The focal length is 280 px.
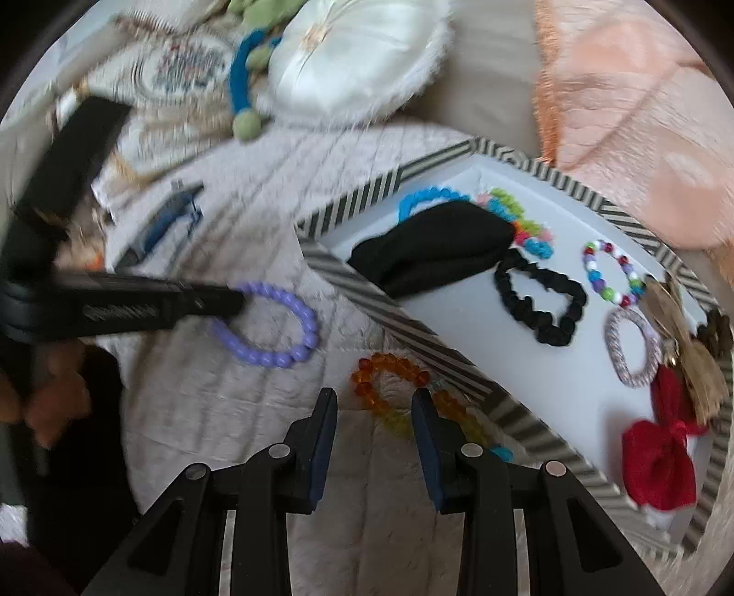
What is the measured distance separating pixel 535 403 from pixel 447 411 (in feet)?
0.163

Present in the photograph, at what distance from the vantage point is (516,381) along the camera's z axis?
13.5 centimetres

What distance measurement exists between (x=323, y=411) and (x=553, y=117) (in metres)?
0.415

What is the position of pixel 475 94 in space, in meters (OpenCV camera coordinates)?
(0.171, -0.375, 0.321)

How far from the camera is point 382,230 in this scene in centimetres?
20.9

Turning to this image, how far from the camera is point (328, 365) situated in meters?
0.151

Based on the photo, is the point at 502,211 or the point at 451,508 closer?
the point at 451,508

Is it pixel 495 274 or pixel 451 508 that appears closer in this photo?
pixel 451 508

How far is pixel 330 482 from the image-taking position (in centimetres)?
11.6

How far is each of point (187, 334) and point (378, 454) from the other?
5.86 inches

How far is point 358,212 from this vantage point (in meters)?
0.195

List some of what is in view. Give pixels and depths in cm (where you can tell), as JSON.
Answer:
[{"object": "red bow", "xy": [661, 458]}, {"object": "orange-and-yellow bead bracelet", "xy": [390, 385]}, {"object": "striped box", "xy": [413, 325], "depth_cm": 12.3}, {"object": "black scrunchie", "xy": [542, 298], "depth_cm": 16.0}, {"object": "multicolour bracelet", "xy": [610, 271]}]

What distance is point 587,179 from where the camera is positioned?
244mm

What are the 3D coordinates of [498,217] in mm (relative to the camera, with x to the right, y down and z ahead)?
(84, -70, 161)

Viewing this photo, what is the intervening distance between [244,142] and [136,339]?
16.72 inches

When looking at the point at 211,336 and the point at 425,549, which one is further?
the point at 211,336

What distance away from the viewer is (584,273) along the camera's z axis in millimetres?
169

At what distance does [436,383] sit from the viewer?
0.139 meters
